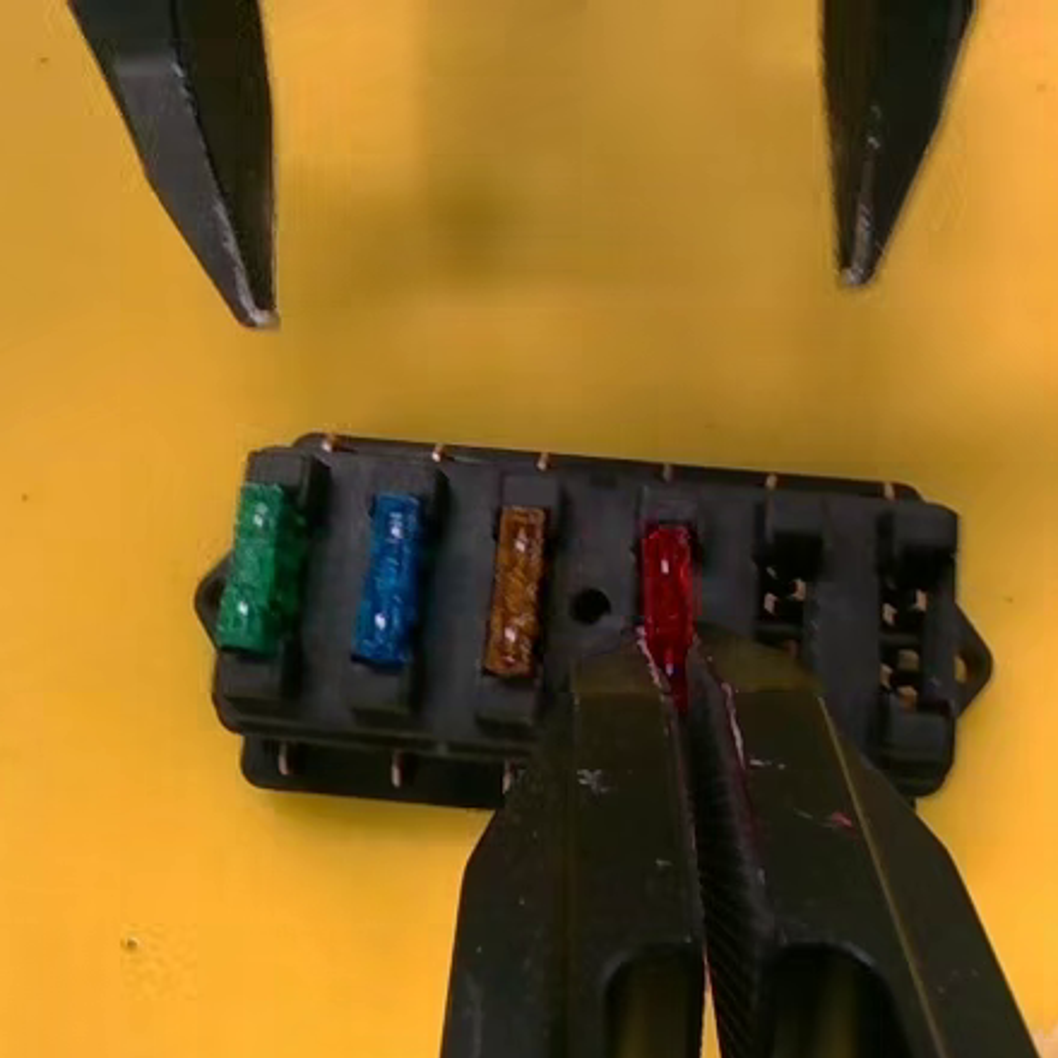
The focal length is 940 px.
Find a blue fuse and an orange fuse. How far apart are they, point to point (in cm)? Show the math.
Blue fuse: pixel (385, 580), depth ≈ 11.6 cm
Orange fuse: pixel (515, 585), depth ≈ 11.7 cm
Offset across the image ≈ 1.6 cm
Depth offset = 11.7 - 11.6 = 0.1 cm
Straight-line distance = √(offset across the image² + depth offset²) = √(1.6² + 0.1²) = 1.6 cm
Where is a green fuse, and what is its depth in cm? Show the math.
Pixel: (263, 566)
Opposite edges: (249, 655), (279, 485)
Size in pixels = √((279 - 249)² + (655 - 485)²) = 173 px
True size ≈ 2.2 cm
Distance from the camera = focal length · true size / size in pixels = 940 · 2.2 / 173 = 12.0 cm
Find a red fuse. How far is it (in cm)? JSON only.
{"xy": [667, 580], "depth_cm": 11.2}
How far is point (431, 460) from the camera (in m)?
0.13
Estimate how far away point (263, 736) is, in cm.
12.2
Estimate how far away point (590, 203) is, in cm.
15.3
